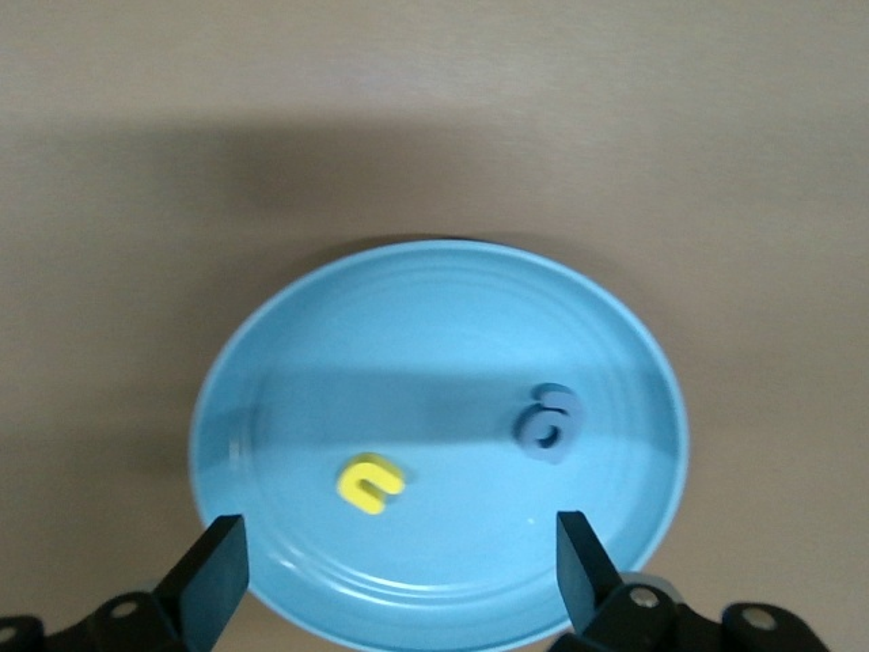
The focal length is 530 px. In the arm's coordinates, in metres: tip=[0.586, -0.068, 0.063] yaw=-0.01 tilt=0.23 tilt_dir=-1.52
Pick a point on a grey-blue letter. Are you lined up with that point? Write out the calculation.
Grey-blue letter: at (546, 423)
Where the gripper would land: (408, 420)
Offset right in the image ≈ 0.058 m
Offset up in the image ≈ -0.001 m
Image right, in the arm's axes = (cos(yaw), sin(yaw)) = (cos(-0.01), sin(-0.01)) = (1.000, -0.010)
Image up, in the arm's axes = (-sin(yaw), cos(yaw)) = (0.010, 1.000)
Move = offset right * image right + offset up * image up = 0.058 * (1.000, -0.010) + (-0.001) * (0.010, 1.000) = (0.058, -0.002) m
Target = tip + move = (0.586, -0.068) + (0.058, -0.002) = (0.644, -0.070) m
Length of the move = sqrt(0.058^2 + (-0.002)^2) = 0.058 m
Lined up (within 0.02 m)? 0.058 >= 0.02, so no
